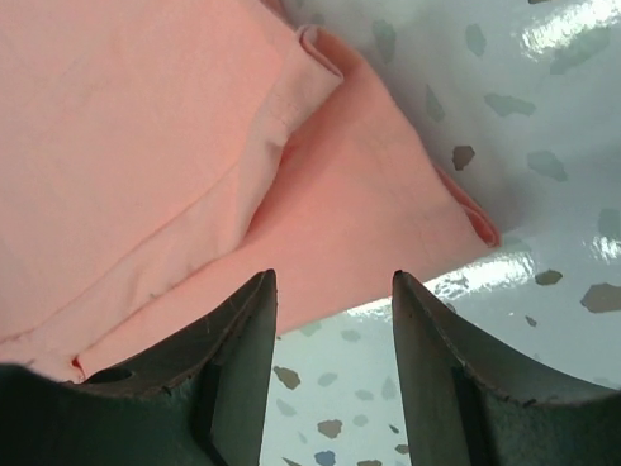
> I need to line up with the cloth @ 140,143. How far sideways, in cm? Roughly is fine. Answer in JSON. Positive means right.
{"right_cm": -12}
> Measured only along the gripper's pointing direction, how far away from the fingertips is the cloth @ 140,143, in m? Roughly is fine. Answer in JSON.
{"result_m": 0.15}
